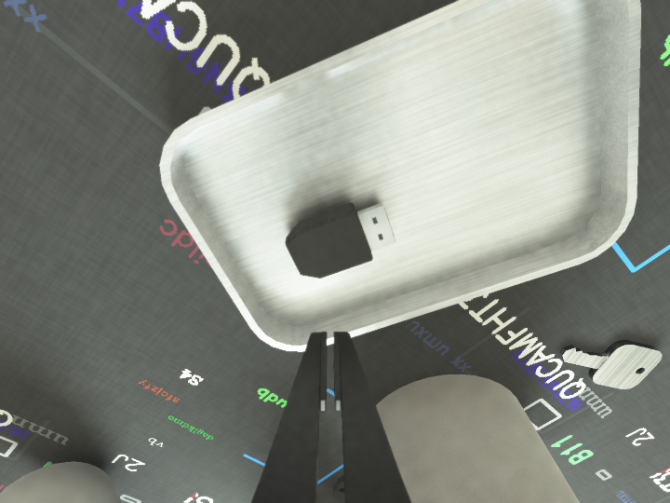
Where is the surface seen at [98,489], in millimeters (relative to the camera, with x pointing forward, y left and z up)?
(158, 108, -108)

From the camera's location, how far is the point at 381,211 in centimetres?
11.0

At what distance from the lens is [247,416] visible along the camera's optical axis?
0.166 metres

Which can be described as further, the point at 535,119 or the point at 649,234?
the point at 649,234

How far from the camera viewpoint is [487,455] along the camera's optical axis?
124 mm

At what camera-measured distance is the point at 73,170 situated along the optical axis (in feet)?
0.363

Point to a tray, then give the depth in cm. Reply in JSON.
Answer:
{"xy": [430, 139], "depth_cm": 10.7}

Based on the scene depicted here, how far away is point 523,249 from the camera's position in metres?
0.126

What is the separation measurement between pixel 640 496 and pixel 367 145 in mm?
274

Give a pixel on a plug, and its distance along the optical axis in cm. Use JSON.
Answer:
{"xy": [339, 239], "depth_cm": 11.1}

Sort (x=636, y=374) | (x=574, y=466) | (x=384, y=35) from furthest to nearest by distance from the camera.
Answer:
(x=574, y=466), (x=636, y=374), (x=384, y=35)

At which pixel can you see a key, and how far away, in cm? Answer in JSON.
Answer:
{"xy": [616, 362], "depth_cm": 15.4}

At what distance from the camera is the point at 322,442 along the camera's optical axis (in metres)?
0.177

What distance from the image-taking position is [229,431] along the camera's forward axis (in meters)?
0.171

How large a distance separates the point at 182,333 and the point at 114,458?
0.095m

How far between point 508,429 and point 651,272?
84mm

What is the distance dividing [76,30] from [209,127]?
4.1 centimetres

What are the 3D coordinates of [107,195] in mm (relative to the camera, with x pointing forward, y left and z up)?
(115, 75, 19)

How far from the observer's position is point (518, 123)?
0.347 feet

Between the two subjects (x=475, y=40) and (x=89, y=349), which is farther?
(x=89, y=349)
